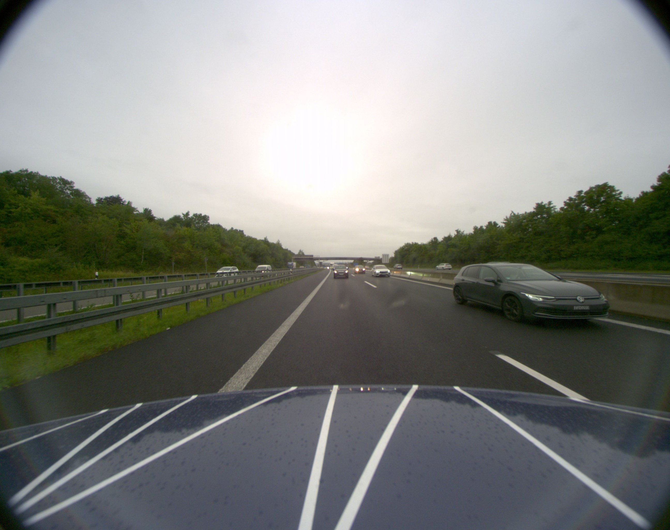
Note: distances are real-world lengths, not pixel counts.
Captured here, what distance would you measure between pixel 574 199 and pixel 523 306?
48.1m

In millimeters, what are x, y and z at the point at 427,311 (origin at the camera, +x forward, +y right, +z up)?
(7921, 3068, -1484)

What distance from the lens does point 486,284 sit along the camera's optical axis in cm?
698

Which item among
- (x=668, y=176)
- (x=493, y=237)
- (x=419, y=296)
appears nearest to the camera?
(x=419, y=296)

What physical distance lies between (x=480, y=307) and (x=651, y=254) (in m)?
37.5

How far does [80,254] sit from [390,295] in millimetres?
48685

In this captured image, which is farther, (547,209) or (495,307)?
(547,209)

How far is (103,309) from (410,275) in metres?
22.4

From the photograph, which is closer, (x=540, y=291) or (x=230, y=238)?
(x=540, y=291)

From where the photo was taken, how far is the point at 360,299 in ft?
36.9

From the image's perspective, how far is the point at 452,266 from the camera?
1957 inches

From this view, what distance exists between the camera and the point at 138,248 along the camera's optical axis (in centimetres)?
4317

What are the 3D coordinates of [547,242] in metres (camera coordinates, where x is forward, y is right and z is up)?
(40.43, 36.21, 4.27)

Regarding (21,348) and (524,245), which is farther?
(524,245)

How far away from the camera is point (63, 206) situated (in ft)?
137

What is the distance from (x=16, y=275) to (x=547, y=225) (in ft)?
211

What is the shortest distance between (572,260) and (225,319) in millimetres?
47644

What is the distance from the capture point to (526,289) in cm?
612

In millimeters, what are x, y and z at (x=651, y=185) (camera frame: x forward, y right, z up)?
(29616, 39650, 10285)

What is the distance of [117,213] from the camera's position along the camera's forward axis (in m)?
46.6

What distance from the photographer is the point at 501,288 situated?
6482 mm

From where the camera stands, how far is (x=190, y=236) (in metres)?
59.8

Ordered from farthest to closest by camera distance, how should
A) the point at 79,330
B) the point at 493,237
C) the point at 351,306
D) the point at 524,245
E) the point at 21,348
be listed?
the point at 493,237, the point at 524,245, the point at 351,306, the point at 79,330, the point at 21,348
